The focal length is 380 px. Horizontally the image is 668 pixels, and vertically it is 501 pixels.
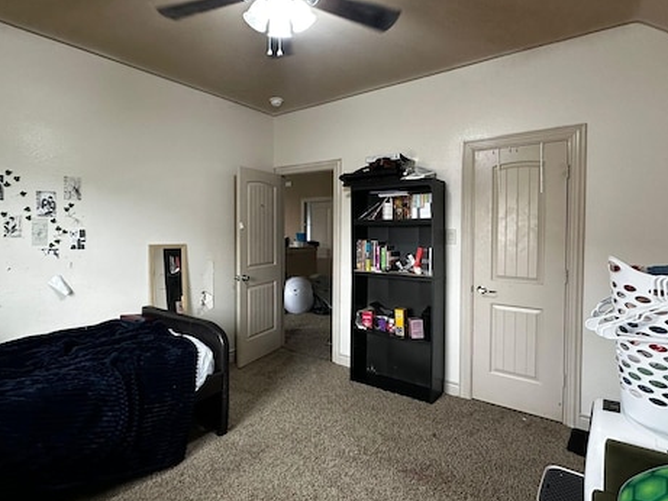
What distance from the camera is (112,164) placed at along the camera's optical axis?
276 centimetres

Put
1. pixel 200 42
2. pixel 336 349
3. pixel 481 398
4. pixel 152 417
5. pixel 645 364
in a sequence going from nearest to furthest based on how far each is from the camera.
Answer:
1. pixel 645 364
2. pixel 152 417
3. pixel 200 42
4. pixel 481 398
5. pixel 336 349

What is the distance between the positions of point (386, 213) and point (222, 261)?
1.65m

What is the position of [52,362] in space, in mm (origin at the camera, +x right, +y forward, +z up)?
(-1546, 1943, -615)

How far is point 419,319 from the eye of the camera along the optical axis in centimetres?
321

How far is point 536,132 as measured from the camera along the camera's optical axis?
9.21ft

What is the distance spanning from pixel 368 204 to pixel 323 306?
3034 millimetres

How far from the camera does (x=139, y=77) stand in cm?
291

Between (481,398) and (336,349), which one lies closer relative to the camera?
(481,398)

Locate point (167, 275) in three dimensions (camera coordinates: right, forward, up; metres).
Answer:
(-1.46, 3.16, -0.22)

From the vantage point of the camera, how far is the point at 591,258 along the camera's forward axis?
268cm

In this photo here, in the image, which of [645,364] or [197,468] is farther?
[197,468]

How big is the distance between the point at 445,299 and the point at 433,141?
4.28ft

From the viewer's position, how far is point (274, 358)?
3.92m

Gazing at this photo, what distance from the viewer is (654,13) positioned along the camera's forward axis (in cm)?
228

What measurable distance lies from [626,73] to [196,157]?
127 inches

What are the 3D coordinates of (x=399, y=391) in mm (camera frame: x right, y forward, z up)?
(503, 3195, -1143)

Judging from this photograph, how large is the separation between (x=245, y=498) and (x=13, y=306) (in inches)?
74.5

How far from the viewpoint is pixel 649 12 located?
7.50 ft

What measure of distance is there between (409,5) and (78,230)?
2636 mm

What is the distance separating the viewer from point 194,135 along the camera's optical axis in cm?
338

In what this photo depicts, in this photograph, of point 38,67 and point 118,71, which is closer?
point 38,67

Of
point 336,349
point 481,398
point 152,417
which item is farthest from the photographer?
point 336,349
